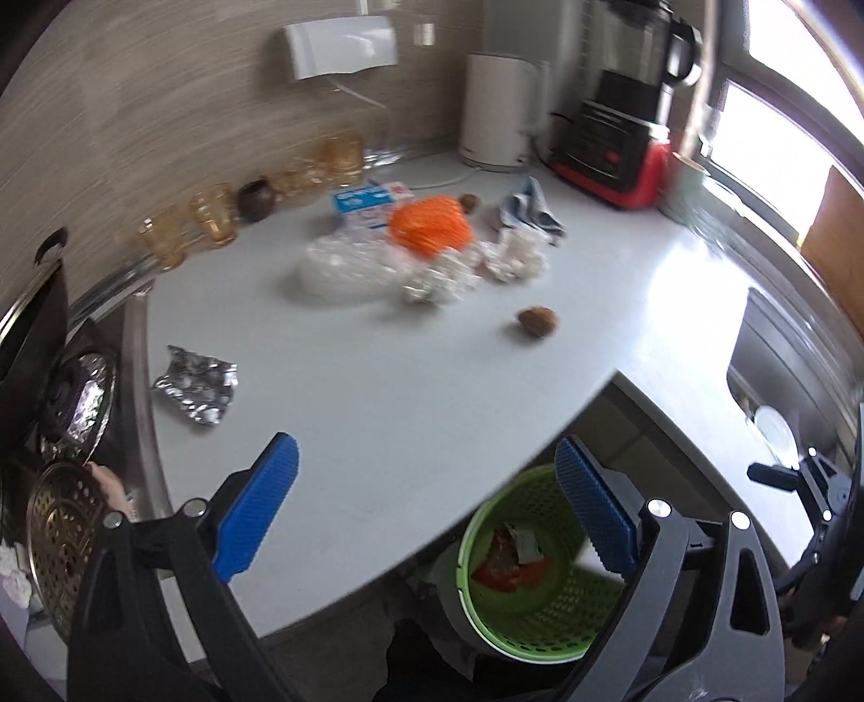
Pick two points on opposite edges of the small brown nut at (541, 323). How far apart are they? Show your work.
Actual size ≈ 3.4 cm
Edge pixels: (527, 308), (551, 333)
Apparent size = √((551 - 527)² + (333 - 308)²) = 35 px
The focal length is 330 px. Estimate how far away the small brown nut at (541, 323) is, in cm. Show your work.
Depth = focal length × actual size / apparent size = 330 × 3.4 / 35 = 32.1 cm
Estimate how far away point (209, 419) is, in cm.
25.5
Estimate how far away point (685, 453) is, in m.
0.249
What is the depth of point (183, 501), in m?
0.210
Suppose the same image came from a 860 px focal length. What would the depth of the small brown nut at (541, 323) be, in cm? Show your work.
Depth = focal length × actual size / apparent size = 860 × 3.4 / 35 = 83.5 cm
